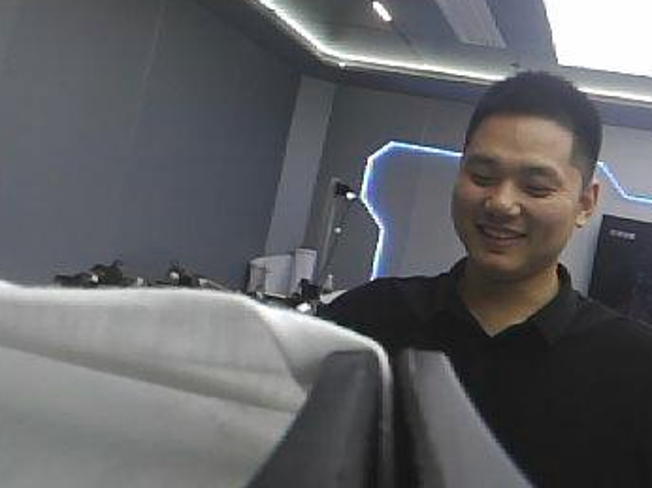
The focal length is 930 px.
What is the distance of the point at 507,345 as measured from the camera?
118.2cm

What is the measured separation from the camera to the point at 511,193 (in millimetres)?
1056

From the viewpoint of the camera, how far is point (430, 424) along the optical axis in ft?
0.323

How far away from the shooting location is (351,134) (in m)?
4.192

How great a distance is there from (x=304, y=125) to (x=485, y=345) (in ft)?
10.335

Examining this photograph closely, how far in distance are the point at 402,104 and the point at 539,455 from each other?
3114 millimetres

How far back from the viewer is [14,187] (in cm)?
281.8

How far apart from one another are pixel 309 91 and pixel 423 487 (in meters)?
4.237

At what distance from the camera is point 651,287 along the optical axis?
368.4 centimetres

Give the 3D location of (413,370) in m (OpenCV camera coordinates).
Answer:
(0.010, 0.015, 0.111)

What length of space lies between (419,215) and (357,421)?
13.130 ft

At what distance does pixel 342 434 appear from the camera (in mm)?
96

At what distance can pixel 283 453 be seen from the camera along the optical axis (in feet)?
0.307

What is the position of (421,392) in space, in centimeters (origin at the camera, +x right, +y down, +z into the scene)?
(1.1, 1.7, 10.6)

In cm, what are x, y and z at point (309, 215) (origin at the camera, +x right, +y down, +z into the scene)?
(-7.2, -12.8, 420.6)

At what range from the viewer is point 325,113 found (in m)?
4.231
